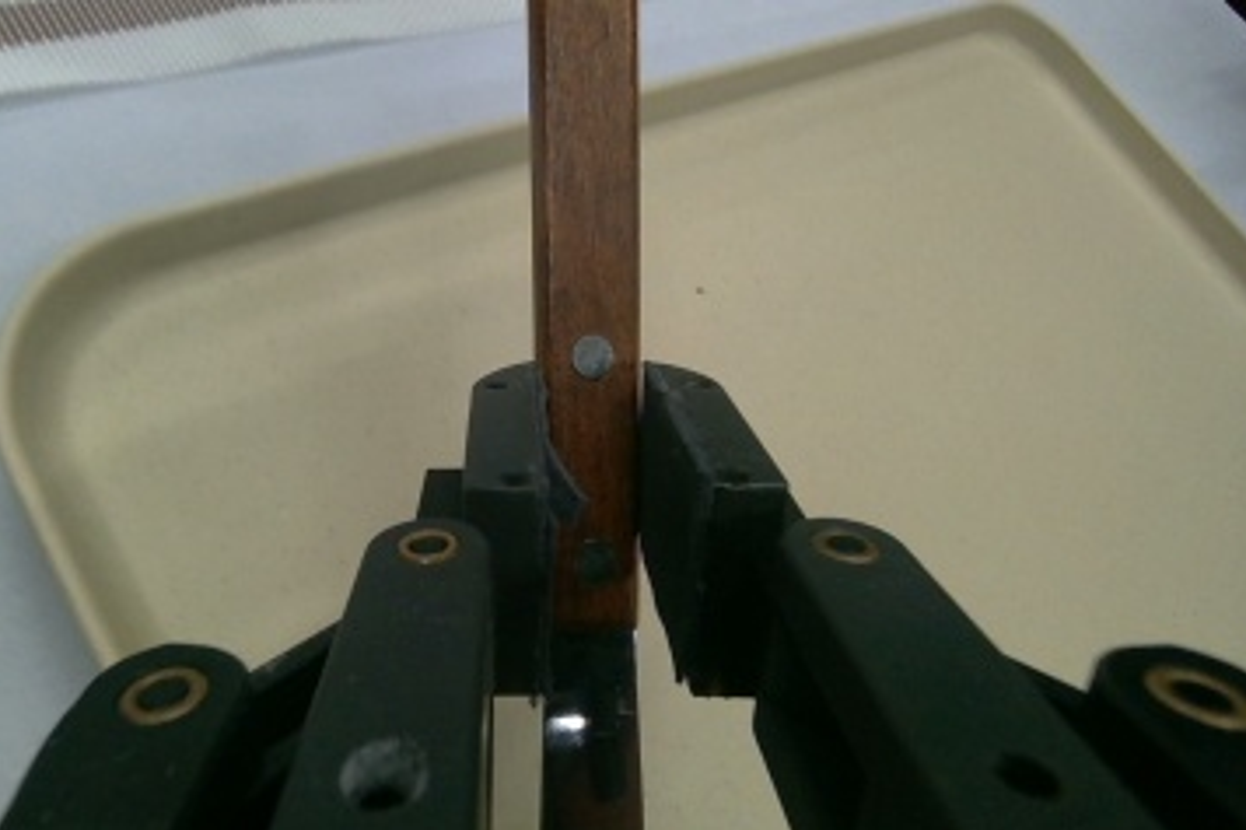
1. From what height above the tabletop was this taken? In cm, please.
13.4 centimetres
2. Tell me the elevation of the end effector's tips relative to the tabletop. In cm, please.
4.1 centimetres
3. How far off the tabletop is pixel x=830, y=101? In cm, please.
0.0 centimetres
